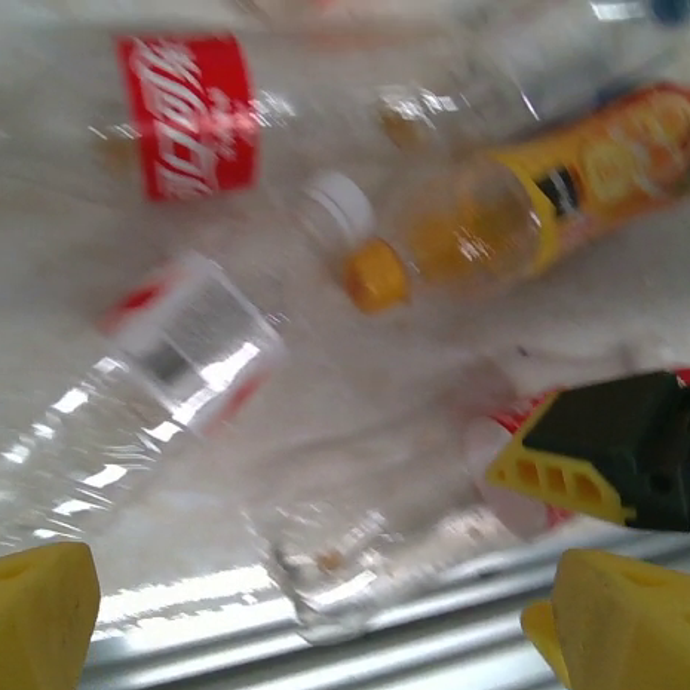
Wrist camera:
I need to move sideways to line up with the orange-labelled bottle at (x=555, y=193), and the move is 10 cm to the right.
To be level with the orange-labelled bottle at (x=555, y=193), the gripper must still advance 19 cm.
